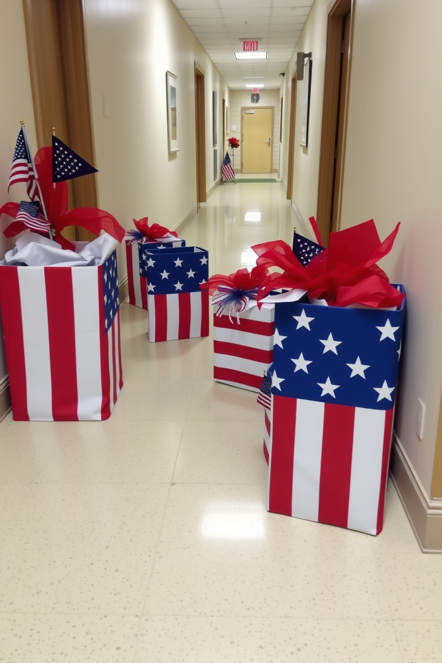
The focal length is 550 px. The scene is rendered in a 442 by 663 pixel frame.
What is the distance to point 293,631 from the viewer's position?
4.76 feet

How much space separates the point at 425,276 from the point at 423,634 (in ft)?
3.39

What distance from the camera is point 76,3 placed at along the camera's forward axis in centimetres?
359

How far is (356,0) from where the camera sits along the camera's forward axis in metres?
3.50

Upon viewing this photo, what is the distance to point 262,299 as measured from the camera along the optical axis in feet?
5.69

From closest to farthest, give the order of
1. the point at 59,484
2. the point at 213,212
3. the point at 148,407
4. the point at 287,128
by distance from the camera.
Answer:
the point at 59,484 → the point at 148,407 → the point at 213,212 → the point at 287,128

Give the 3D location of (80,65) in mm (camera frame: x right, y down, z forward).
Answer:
(-939, -1781, 3720)

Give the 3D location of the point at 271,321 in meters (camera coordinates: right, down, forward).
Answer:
(0.25, -0.05, 2.77)

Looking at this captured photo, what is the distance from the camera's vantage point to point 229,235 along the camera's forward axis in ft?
25.0

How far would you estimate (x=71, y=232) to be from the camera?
3951 millimetres

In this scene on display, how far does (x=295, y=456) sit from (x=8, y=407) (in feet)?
5.11

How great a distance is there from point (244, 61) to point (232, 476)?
12249 millimetres

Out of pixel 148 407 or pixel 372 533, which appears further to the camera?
pixel 148 407

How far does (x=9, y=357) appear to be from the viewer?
8.33 feet

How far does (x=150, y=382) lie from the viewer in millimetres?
3032

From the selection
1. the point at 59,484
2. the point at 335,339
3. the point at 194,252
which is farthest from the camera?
the point at 194,252

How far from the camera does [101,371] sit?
2.57m

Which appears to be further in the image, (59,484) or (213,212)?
(213,212)

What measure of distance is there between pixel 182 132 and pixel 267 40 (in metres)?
2.93

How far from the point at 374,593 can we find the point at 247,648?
0.42 meters

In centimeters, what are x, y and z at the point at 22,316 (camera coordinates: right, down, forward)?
(-90, -7, 249)

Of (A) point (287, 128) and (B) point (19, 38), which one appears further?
(A) point (287, 128)

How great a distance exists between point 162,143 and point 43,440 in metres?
4.94
